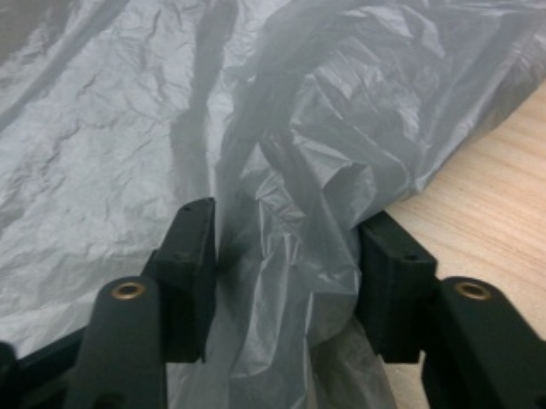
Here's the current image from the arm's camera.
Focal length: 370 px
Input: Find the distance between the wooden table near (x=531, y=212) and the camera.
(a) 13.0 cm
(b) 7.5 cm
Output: a
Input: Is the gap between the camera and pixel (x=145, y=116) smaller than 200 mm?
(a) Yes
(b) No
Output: a
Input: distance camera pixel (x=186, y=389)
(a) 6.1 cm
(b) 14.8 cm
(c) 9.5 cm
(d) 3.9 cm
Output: c
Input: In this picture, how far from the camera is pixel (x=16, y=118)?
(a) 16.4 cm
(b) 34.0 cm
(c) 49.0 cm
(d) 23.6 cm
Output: a
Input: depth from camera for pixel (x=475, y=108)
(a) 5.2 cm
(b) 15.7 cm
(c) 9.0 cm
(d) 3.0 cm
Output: c
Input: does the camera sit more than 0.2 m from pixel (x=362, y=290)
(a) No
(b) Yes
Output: a
